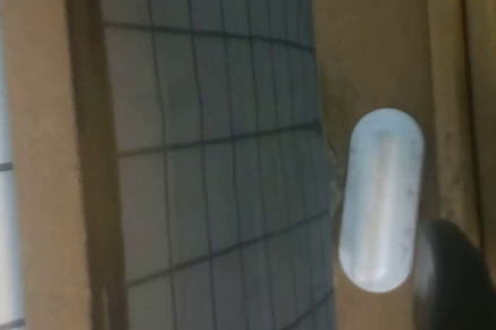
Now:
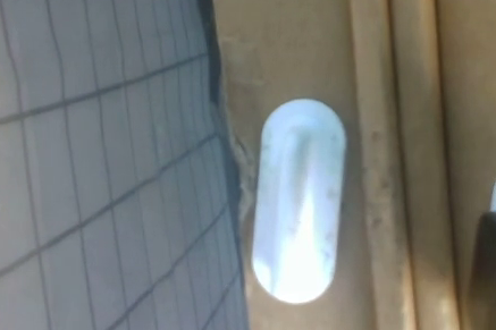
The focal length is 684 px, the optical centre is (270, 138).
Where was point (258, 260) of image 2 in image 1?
[343, 251]
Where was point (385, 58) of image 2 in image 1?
[460, 71]
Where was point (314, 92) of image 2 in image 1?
[397, 102]
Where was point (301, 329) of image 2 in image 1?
[382, 319]
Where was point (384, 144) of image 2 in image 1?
[457, 148]
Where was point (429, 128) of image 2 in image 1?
out of view
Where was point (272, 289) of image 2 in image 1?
[355, 277]
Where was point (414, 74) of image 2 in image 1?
[487, 86]
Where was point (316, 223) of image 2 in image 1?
[395, 218]
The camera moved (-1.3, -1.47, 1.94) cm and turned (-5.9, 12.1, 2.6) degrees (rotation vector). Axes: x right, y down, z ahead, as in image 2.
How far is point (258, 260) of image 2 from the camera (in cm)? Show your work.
In image 1: (343, 251)
Lens distortion: small
With the camera's turn undone = (343, 251) rotated by (5.9, -12.1, -2.6) degrees = (201, 179)
Shift in y = 179 - 260 = -81 px
Pixels from centre = 179 - 138 = 41 px
Depth = (focal length × move down - pixels from centre × move ahead) / shift = (684 × (-1.47) - 41 × 1.94) / (-81) = (-1005.48 - 79.54) / (-81) = -1085.02 / (-81) = 13.4 cm
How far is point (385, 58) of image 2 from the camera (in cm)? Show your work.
In image 1: (460, 71)
Lens distortion: small
With the camera's turn undone = (460, 71) rotated by (5.9, -12.1, -2.6) degrees = (308, -3)
Shift in x = 308 - 385 = -77 px
Pixels from centre = 308 - 270 = 38 px
Depth = (focal length × move right - pixels from centre × move ahead) / shift = (684 × (-1.3) - 38 × 1.94) / (-77) = (-889.2 - 73.72) / (-77) = -962.92 / (-77) = 12.5 cm
